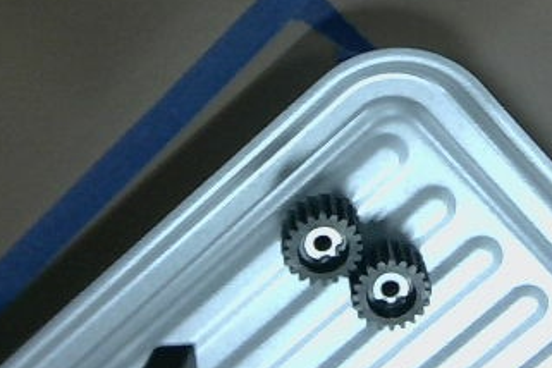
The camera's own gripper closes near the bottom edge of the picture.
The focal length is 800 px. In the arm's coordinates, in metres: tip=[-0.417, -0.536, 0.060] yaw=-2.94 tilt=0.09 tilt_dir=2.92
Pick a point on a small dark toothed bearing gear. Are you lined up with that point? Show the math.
Small dark toothed bearing gear: pixel (322, 234)
Where the gripper would land: (407, 264)
Gap right in the picture ≈ -0.022 m
Gap up in the picture ≈ 0.009 m
Picture right, in the arm's axes = (cos(yaw), sin(yaw)) = (cos(-2.94), sin(-2.94)) = (-0.980, -0.200)
Picture up, in the arm's axes = (-sin(yaw), cos(yaw)) = (0.200, -0.980)
Move = gap right × picture right + gap up × picture up = -0.022 × (-0.980, -0.200) + 0.009 × (0.200, -0.980) = (0.023, -0.004) m
Target = tip + move = (-0.417, -0.536) + (0.023, -0.004) = (-0.394, -0.540) m
Distance to move = √(0.023² + (-0.004)²) = 0.023 m
Lined up (within 0.02 m)? 0.023 ≥ 0.02, so no
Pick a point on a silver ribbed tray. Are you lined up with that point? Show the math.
Silver ribbed tray: pixel (539, 367)
Where the gripper would land: (407, 264)
Gap right in the picture ≈ 0.038 m
Gap up in the picture ≈ -0.037 m
Picture right, in the arm's axes = (cos(yaw), sin(yaw)) = (cos(-2.94), sin(-2.94)) = (-0.980, -0.200)
Picture up, in the arm's axes = (-sin(yaw), cos(yaw)) = (0.200, -0.980)
Move = gap right × picture right + gap up × picture up = 0.038 × (-0.980, -0.200) + (-0.037) × (0.200, -0.980) = (-0.045, 0.029) m
Target = tip + move = (-0.417, -0.536) + (-0.045, 0.029) = (-0.462, -0.507) m
Distance to move = √((-0.045)² + 0.029²) = 0.054 m
Lined up (within 0.02 m)? 0.054 ≥ 0.02, so no
